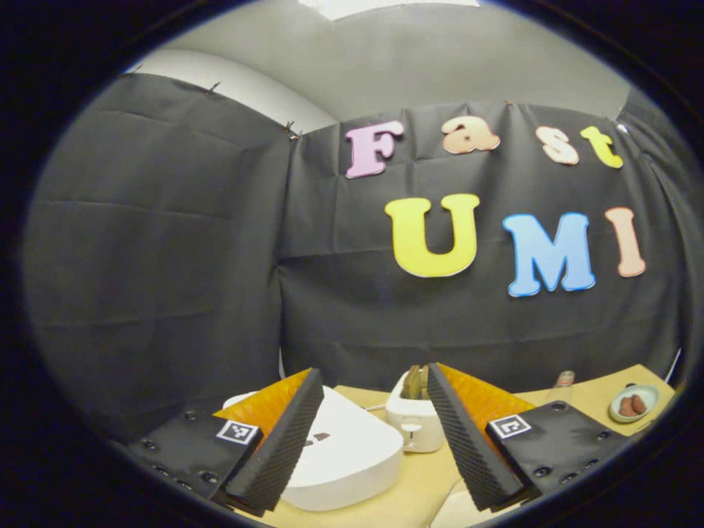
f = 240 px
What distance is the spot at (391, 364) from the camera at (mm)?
approx. 666 mm
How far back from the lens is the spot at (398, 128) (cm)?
approx. 78.5 cm
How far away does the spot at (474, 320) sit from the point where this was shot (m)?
approx. 0.584 m
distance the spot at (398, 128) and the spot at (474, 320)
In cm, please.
approx. 84.4 cm
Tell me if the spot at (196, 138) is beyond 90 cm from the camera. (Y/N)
N
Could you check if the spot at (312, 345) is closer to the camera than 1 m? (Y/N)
Y
